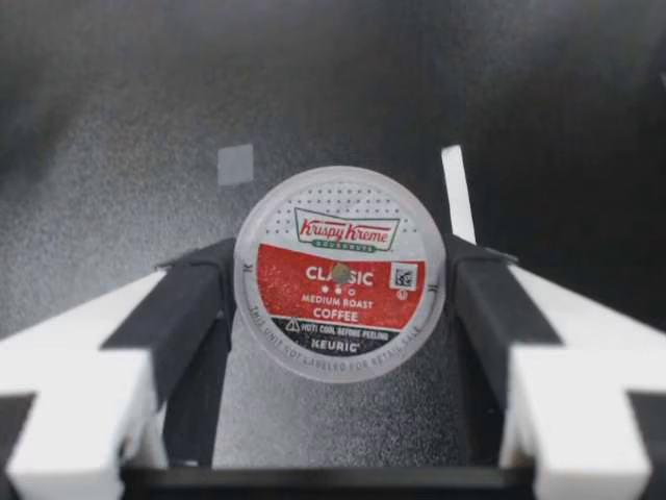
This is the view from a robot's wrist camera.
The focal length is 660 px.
Prompt: In this picture, how far from the camera is the point at (162, 227)? No need to be exact.
Response: 0.33 metres

Prompt: In this picture, how far from the camera is the point at (648, 36)? No need to be exact.
Response: 0.31 metres

Prompt: In this picture, how far from the camera is the point at (651, 327)? No need to be exact.
Response: 0.26 metres

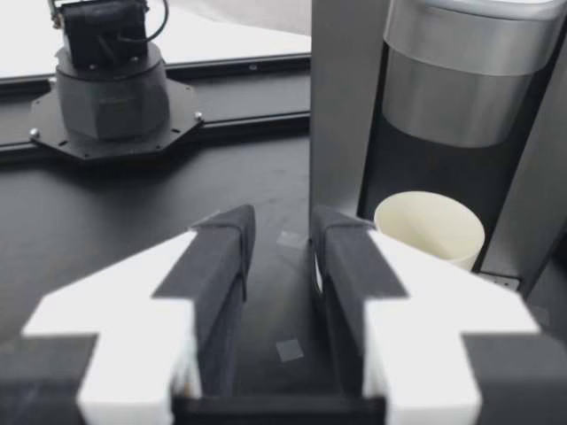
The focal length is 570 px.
Prompt: In this picture, how far from the camera is the point at (76, 279)? No need to be exact.
Response: 0.52 metres

Prompt: In this picture, how far from the camera is the point at (132, 267)? No need to be exact.
Response: 0.08 metres

Prompt: In this picture, how far from the camera is the point at (192, 146)? No need to be exact.
Response: 0.70 metres

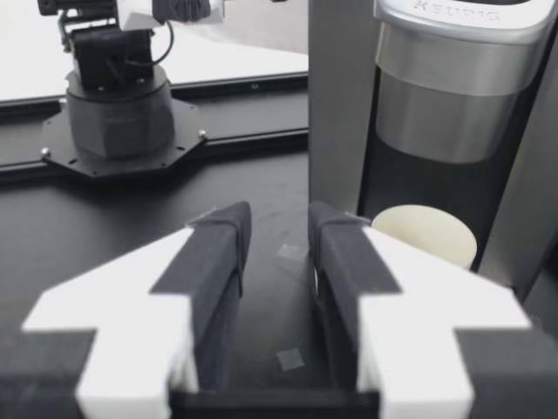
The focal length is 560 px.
Prompt: In this picture, how far from the camera is the point at (461, 25)? No need to be exact.
Response: 0.30 metres

Prompt: In this picture, how far from the camera is the point at (47, 198)? No need to be exact.
Response: 0.65 metres

Prompt: In this picture, how far from the camera is the point at (113, 39)? No need to be exact.
Response: 0.61 metres

